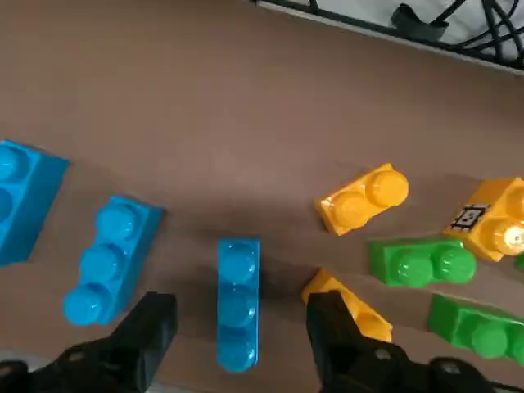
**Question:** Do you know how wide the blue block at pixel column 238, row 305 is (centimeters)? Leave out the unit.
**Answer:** 2.9

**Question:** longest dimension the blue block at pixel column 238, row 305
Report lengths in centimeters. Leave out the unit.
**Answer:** 9.1

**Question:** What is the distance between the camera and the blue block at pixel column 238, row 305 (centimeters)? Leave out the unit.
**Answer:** 21.6

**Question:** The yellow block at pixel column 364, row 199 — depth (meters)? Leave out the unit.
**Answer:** 0.225

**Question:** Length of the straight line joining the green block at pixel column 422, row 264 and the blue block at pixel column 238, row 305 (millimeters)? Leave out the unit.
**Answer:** 133

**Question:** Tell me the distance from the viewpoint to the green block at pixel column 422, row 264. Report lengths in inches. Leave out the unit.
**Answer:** 8.9

